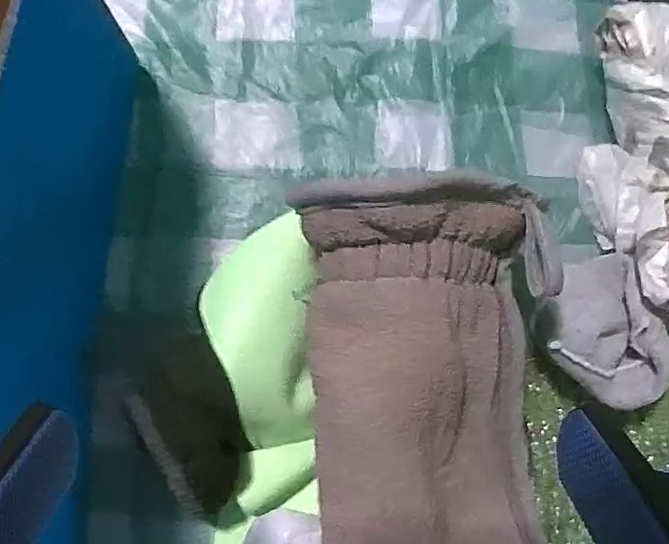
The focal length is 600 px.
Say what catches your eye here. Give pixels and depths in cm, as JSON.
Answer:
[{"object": "dark sock", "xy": [186, 439], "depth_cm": 18.7}]

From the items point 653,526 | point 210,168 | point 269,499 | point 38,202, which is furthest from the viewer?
point 210,168

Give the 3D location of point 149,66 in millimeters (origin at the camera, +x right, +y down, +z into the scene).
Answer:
(-82, -90, 244)

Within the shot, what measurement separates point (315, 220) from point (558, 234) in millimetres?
120

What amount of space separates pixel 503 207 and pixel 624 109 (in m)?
0.096

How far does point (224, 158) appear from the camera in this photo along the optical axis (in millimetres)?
241

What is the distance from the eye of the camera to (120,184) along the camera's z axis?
23.8 centimetres

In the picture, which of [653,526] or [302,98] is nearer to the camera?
[653,526]

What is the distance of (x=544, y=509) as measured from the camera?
0.222 m

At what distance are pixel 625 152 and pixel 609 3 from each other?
9.3cm

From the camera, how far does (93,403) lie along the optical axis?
0.747 ft

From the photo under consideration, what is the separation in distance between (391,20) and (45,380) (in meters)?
0.204

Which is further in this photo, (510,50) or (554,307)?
(510,50)

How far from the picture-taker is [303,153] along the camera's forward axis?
24.2cm

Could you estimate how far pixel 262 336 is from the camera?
206mm

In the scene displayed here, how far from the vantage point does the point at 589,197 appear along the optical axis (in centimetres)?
24.0

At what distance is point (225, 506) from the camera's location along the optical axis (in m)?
0.226

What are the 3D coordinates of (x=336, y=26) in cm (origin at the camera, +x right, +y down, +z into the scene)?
(0.1, -10.8, 24.9)
